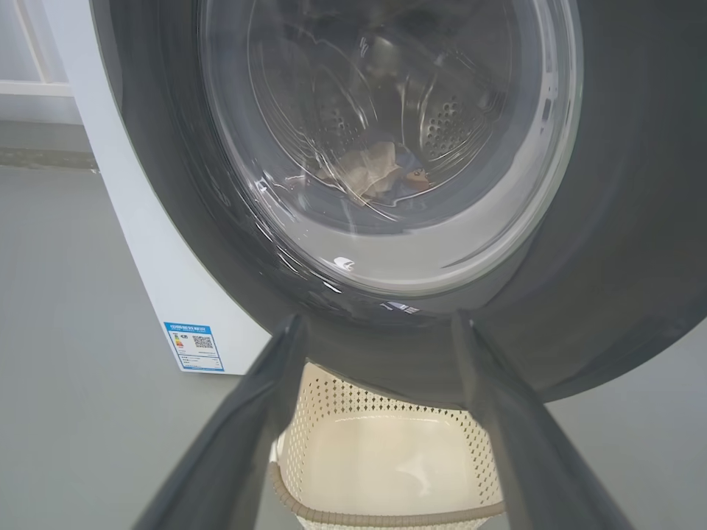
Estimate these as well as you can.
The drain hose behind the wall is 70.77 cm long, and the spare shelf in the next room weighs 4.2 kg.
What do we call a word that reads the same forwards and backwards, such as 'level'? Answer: A word that reads the same in both directions is called a palindrome.
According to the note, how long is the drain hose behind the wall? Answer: 70.77 cm
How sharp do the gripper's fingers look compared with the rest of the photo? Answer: The gripper's fingers look blurry, while most of the scene behind them is clearer.
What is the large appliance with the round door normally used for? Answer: Washing clothes
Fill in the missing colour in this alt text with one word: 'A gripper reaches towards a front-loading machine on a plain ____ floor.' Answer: Grey
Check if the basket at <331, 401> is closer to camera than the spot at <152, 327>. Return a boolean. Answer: true
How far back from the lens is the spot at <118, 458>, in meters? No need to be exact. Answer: around 0.50 metres
